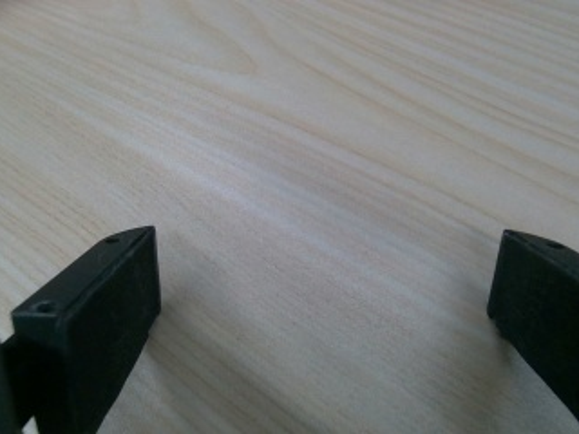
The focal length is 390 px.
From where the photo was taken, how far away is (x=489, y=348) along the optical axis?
99mm

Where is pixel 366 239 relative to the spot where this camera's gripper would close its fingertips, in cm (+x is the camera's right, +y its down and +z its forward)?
(1.4, 0.0, 0.1)

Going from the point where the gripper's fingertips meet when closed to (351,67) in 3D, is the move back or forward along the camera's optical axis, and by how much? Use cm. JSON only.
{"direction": "forward", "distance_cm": 3.2}

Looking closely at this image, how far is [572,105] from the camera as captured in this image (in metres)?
0.14

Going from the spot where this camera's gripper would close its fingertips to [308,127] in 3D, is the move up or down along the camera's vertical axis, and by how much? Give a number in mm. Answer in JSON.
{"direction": "up", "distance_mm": 36}

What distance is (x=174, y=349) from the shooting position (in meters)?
0.10

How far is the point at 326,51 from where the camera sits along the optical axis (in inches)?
5.87

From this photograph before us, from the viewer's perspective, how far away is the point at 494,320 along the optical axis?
0.10 m

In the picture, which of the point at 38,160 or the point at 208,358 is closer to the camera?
the point at 208,358

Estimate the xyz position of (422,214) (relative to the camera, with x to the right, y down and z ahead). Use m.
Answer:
(0.039, -0.001, 0.117)

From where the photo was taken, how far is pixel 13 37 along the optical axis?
6.09 inches

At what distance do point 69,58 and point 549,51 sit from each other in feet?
0.60

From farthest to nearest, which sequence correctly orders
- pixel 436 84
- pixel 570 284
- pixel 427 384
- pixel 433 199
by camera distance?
pixel 436 84 > pixel 433 199 > pixel 427 384 > pixel 570 284

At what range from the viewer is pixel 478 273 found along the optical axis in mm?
108

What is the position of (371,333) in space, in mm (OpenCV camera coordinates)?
(21, 30, 101)

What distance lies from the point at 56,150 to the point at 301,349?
101 millimetres

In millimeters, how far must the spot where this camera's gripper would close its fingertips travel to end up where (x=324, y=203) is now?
13

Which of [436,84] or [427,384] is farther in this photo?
[436,84]

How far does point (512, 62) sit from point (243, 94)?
3.94 inches

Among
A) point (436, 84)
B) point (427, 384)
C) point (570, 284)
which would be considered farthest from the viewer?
point (436, 84)

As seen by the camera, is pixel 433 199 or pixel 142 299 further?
pixel 433 199

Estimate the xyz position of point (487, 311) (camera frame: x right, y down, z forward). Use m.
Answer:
(0.052, 0.025, 0.103)

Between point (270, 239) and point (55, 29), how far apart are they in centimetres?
12.9

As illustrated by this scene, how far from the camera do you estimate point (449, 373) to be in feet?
0.32

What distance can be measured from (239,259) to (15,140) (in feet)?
0.29

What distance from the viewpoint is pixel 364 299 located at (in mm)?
105

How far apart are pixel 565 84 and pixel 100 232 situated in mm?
165
